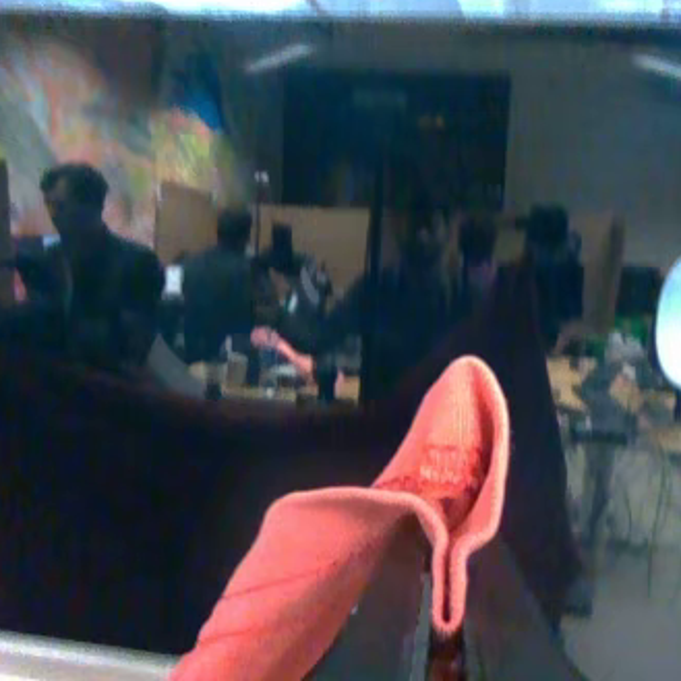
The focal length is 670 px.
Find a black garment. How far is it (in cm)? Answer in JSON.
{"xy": [216, 286], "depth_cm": 43.3}
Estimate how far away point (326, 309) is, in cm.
42.6
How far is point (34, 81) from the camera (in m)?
0.431
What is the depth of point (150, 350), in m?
0.445
